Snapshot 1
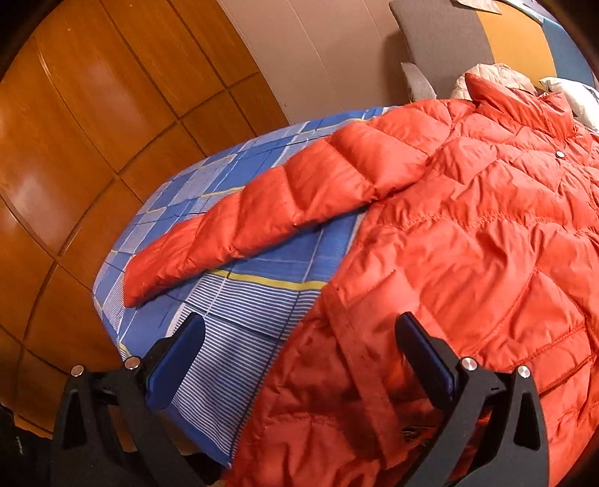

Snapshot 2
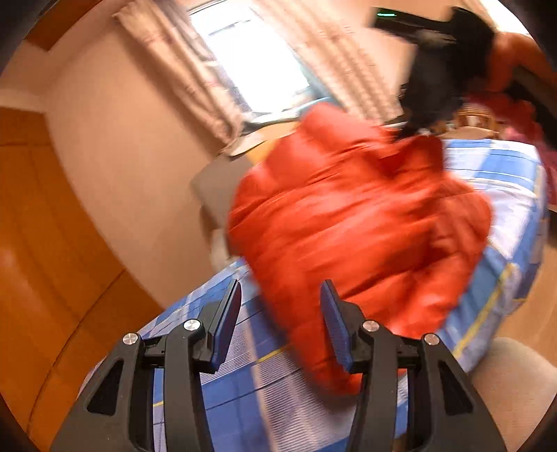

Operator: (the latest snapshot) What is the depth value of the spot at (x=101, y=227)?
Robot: approximately 1.27m
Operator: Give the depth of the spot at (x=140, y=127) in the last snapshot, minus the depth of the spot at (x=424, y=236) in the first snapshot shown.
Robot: 1.03m
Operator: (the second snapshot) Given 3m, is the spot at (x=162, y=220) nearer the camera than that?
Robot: yes
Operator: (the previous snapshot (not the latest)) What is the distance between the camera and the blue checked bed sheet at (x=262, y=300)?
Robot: approximately 0.19m
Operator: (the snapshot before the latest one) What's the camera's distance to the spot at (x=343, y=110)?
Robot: approximately 1.23m
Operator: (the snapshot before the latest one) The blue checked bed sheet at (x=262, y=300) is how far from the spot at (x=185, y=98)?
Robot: approximately 1.07m
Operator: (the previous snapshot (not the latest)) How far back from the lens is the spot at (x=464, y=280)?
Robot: approximately 0.10m
